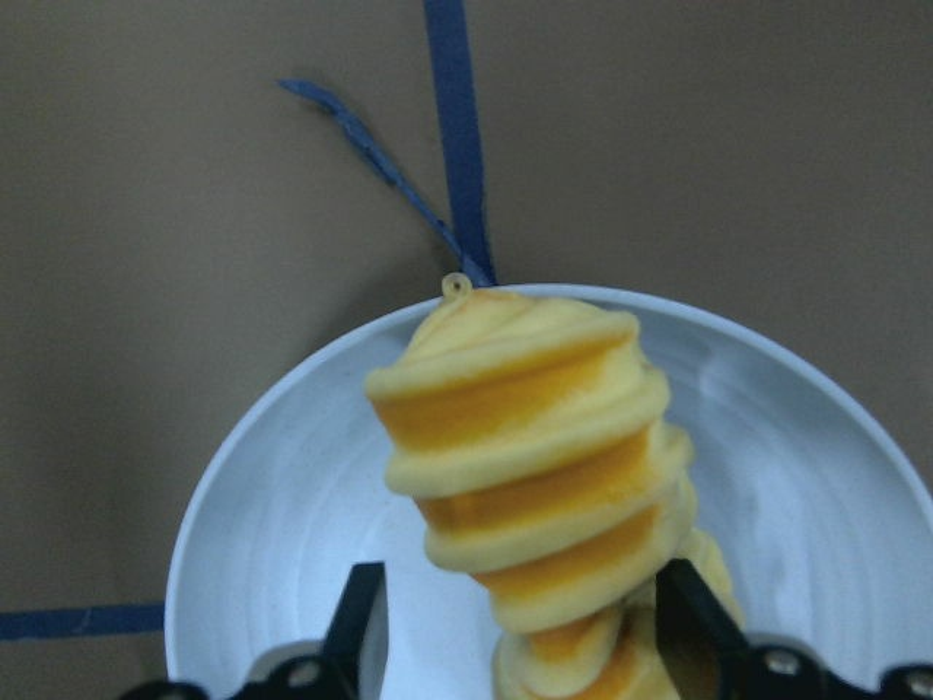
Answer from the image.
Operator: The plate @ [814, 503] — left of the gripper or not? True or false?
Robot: false
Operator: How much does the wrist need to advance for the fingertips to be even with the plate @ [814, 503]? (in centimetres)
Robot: Looks like 1.4 cm.
